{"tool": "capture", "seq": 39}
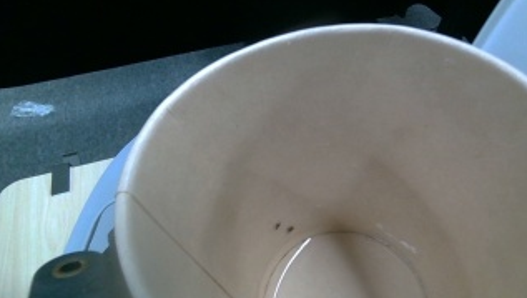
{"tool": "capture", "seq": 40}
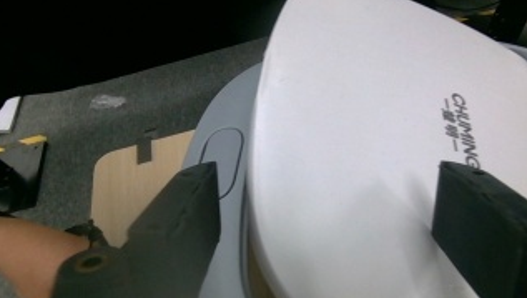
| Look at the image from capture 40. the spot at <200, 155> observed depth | 0.2 metres |
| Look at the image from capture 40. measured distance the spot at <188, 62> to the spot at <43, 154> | 0.7 metres |
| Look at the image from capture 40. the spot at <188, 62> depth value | 1.7 metres |
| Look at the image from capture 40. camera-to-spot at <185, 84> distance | 1.6 metres |
